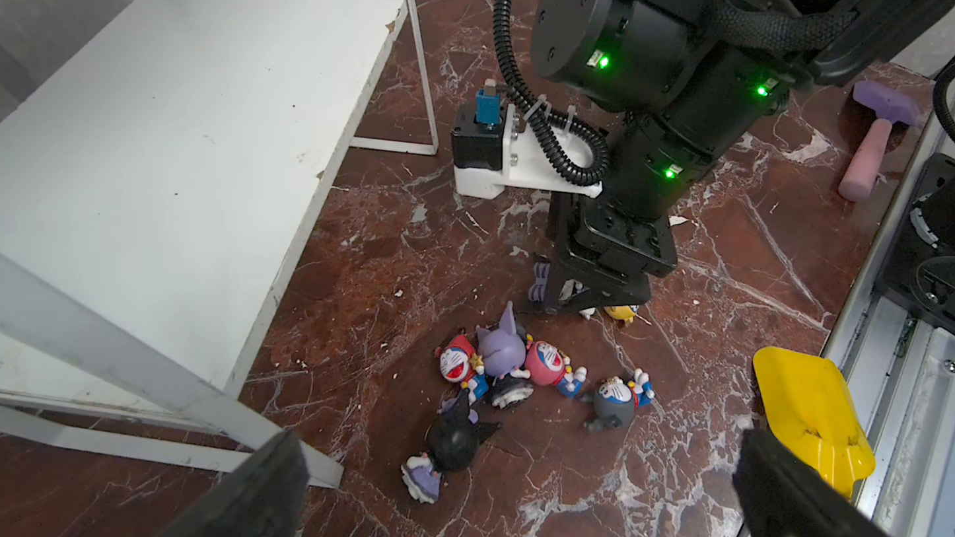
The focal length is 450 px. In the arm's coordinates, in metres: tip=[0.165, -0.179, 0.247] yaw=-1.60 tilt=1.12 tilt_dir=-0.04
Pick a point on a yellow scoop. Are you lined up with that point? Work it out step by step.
Yellow scoop: at (810, 412)
Spot straight below the gripper: (503, 535)
Gap right in the image ≈ 0.211 m
Gap up in the image ≈ 0.063 m
Image right, in the arm's axes = (cos(yaw), sin(yaw)) = (cos(-1.60), sin(-1.60)) = (-0.029, -1.000)
Image up, in the arm's axes = (-sin(yaw), cos(yaw)) = (1.000, -0.029)
Move = gap right * image right + gap up * image up = 0.211 * (-0.029, -1.000) + 0.063 * (1.000, -0.029) = (0.057, -0.213) m
Goal = tip + move = (0.165, -0.179) + (0.057, -0.213) = (0.222, -0.392) m
Length of the move = sqrt(0.057^2 + (-0.213)^2) = 0.220 m
Lined up (within 0.02 m)? 0.220 >= 0.02, so no
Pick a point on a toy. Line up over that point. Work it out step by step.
Toy: at (454, 437)
Spot straight below the gripper: (503, 535)
Gap right in the image ≈ -0.033 m
Gap up in the image ≈ 0.047 m
Image right, in the arm's axes = (cos(yaw), sin(yaw)) = (cos(-1.60), sin(-1.60)) = (-0.029, -1.000)
Image up, in the arm's axes = (-sin(yaw), cos(yaw)) = (1.000, -0.029)
Move = gap right * image right + gap up * image up = -0.033 * (-0.029, -1.000) + 0.047 * (1.000, -0.029) = (0.048, 0.032) m
Goal = tip + move = (0.165, -0.179) + (0.048, 0.032) = (0.213, -0.147) m
Length of the move = sqrt(0.048^2 + 0.032^2) = 0.058 m
Already lined up (within 0.02 m)? 0.058 >= 0.02, so no
